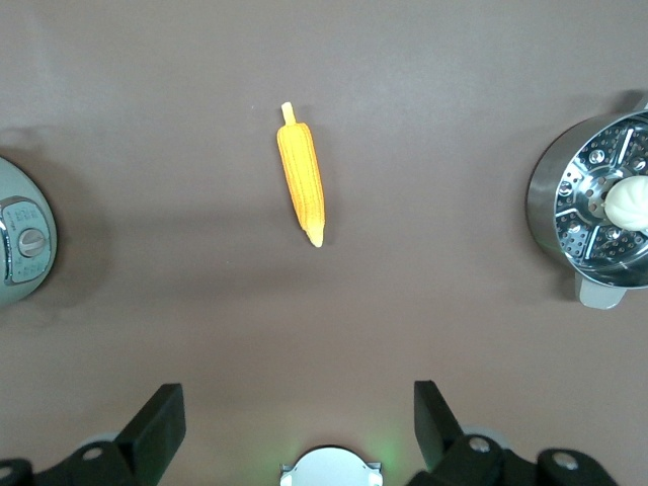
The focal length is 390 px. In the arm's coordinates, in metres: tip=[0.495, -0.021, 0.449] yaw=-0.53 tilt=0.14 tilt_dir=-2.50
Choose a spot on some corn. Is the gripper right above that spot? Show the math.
Corn: at (300, 167)
Going straight down, the gripper lands at: (331, 213)
Error right in the picture ≈ -0.042 m
Error up in the picture ≈ 0.072 m
Picture right, in the arm's axes = (cos(yaw), sin(yaw)) = (cos(-0.53), sin(-0.53)) = (0.863, -0.506)
Picture up, in the arm's axes = (-sin(yaw), cos(yaw)) = (0.506, 0.863)
Move = error right × picture right + error up × picture up = -0.042 × (0.863, -0.506) + 0.072 × (0.506, 0.863) = (0.000, 0.083) m
New position = tip + move = (0.495, -0.021) + (0.000, 0.083) = (0.495, 0.062) m
Distance to move = √(0.000² + 0.083²) = 0.083 m
Lined up (within 0.02 m)? 0.083 ≥ 0.02, so no
